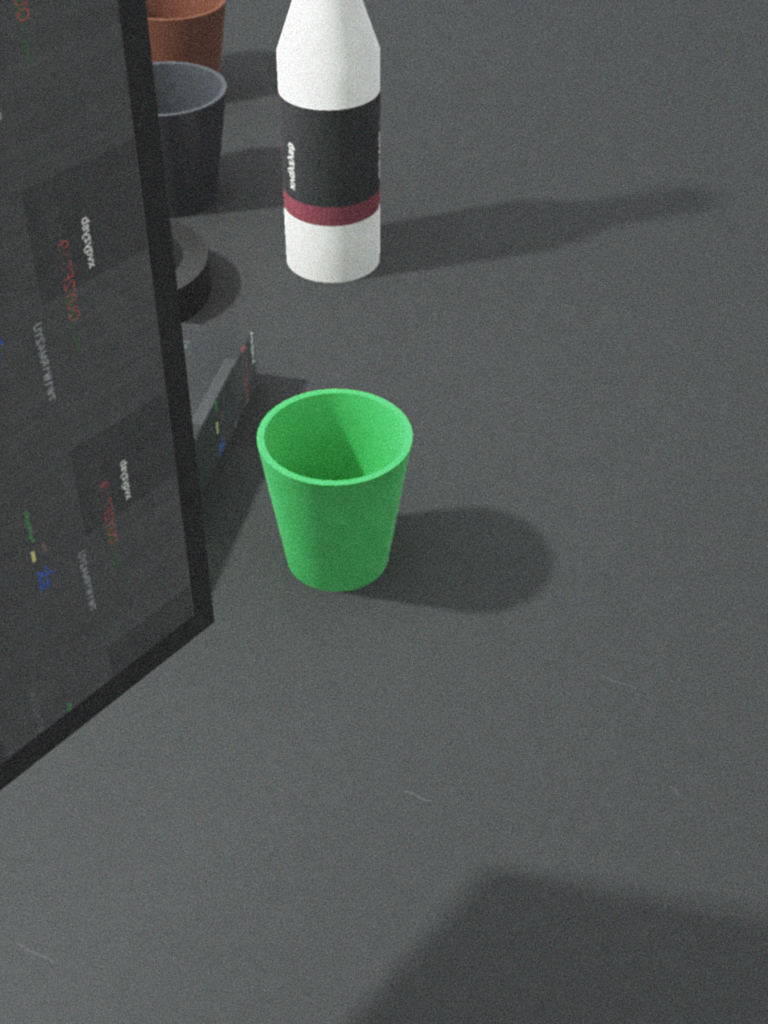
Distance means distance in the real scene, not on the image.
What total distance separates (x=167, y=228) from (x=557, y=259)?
1.797 feet

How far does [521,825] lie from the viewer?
1.813 ft

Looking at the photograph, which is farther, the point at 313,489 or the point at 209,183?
the point at 209,183

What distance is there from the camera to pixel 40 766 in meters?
0.574

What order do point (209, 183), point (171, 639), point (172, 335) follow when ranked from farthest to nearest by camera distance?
point (209, 183)
point (171, 639)
point (172, 335)

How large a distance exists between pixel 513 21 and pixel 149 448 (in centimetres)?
89.4

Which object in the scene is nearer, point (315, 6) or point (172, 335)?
point (172, 335)

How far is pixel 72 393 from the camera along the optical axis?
1.206 ft

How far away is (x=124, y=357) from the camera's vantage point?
1.239 feet

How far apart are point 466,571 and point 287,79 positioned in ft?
1.040

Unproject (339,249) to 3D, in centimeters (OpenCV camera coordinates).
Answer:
(-2.8, -16.2, 84.5)

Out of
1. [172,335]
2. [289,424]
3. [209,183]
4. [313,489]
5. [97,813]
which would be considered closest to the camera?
[172,335]

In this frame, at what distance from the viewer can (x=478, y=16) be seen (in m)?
1.187

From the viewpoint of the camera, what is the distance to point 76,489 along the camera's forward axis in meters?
0.385

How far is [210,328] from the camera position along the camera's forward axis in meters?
0.756

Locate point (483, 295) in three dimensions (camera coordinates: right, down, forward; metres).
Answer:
(0.062, -0.135, 0.850)

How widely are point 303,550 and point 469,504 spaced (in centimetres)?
10.7

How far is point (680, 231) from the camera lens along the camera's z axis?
35.85 inches

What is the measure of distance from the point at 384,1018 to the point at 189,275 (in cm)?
47.8

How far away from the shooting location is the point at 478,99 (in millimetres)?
1062

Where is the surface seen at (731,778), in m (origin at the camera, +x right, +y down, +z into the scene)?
(0.145, 0.111, 0.571)

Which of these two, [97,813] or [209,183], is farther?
[209,183]

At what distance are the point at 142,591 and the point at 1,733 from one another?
0.199 ft
